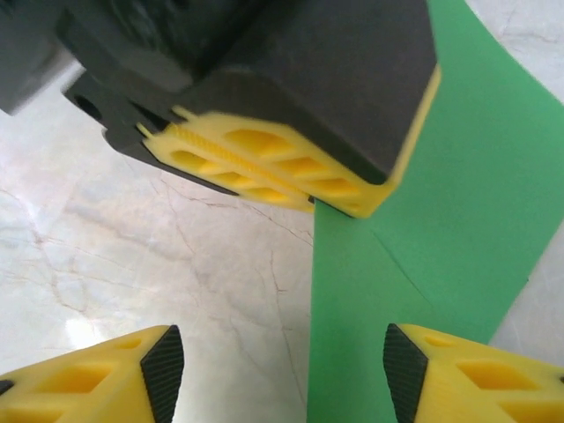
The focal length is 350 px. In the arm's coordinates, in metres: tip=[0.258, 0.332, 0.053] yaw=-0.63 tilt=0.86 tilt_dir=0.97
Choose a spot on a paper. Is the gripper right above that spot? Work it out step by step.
Paper: at (423, 229)
Where the gripper would land: (287, 348)
Error right in the picture ≈ 0.057 m
Error up in the picture ≈ 0.044 m
Picture right, in the arm's axes = (cos(yaw), sin(yaw)) = (cos(-0.63), sin(-0.63)) = (0.808, -0.589)
Picture up, in the arm's axes = (-sin(yaw), cos(yaw)) = (0.589, 0.808)
Move = error right * picture right + error up * picture up = 0.057 * (0.808, -0.589) + 0.044 * (0.589, 0.808) = (0.072, 0.002) m
Goal = tip + move = (0.258, 0.332) + (0.072, 0.002) = (0.330, 0.334) m
Length of the move = sqrt(0.072^2 + 0.002^2) = 0.072 m
Lined up (within 0.02 m)? 0.072 >= 0.02, so no
